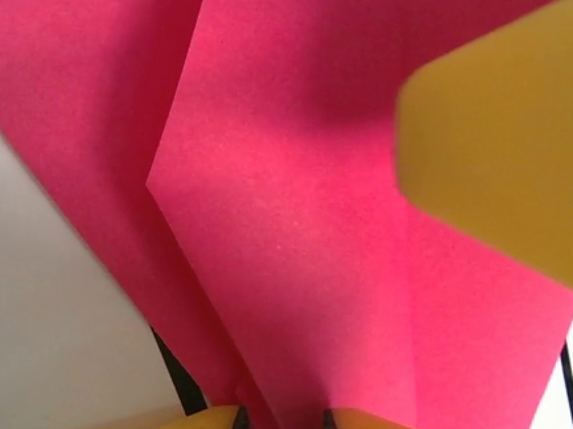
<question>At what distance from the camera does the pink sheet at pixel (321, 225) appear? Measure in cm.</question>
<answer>8.5 cm</answer>
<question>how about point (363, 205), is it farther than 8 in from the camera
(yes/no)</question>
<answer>no</answer>
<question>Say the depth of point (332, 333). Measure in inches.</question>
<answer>3.5 in</answer>
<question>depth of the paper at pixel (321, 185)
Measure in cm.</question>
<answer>8.4 cm</answer>
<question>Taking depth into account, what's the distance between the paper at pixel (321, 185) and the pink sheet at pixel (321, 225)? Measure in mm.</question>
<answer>6 mm</answer>
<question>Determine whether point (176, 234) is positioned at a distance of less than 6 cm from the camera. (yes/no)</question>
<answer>no</answer>
